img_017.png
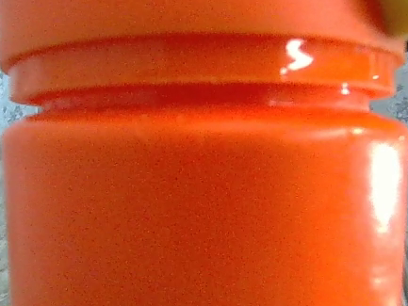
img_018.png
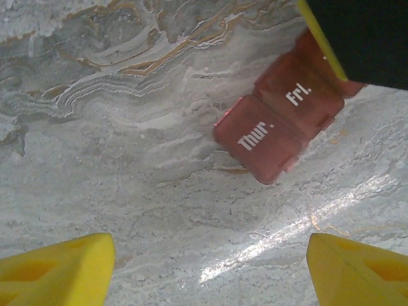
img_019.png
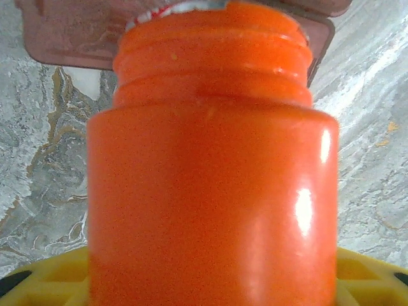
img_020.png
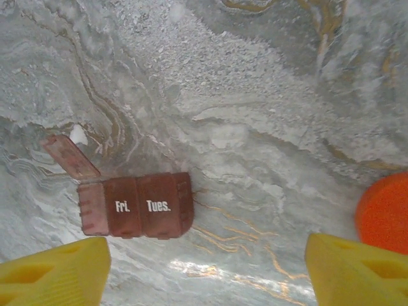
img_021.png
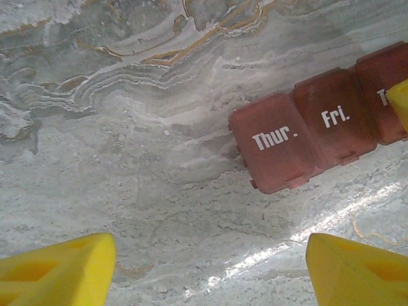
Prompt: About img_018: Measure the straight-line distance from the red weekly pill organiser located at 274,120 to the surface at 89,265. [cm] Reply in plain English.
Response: That's roughly 9.4 cm.

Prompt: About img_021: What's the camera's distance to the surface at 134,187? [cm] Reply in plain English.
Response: 13.4 cm from the camera.

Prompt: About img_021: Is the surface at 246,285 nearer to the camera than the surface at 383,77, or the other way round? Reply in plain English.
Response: Closer: the surface at 383,77

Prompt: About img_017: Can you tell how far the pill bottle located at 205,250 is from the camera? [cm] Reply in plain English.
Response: Around 4.3 cm.

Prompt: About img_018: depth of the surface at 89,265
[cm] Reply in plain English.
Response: Somewhere near 7.6 cm.

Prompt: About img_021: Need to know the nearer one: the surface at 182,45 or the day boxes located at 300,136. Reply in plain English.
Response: The day boxes located at 300,136 is closest.

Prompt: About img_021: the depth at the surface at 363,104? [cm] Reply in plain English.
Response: 10.7 cm from the camera.

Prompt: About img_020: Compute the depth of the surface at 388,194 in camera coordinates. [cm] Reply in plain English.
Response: About 10.9 cm.

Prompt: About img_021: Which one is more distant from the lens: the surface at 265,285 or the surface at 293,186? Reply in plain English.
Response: The surface at 265,285, I'd say.

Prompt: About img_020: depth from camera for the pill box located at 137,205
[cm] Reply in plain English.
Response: Maybe 15.8 cm.

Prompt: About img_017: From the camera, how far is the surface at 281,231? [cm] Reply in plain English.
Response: 4.3 cm, roughly.

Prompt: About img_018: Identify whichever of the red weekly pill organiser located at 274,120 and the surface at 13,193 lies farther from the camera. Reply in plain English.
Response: The more distant is the surface at 13,193.

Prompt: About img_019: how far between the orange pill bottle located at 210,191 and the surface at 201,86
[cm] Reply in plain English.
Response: 2.1 cm

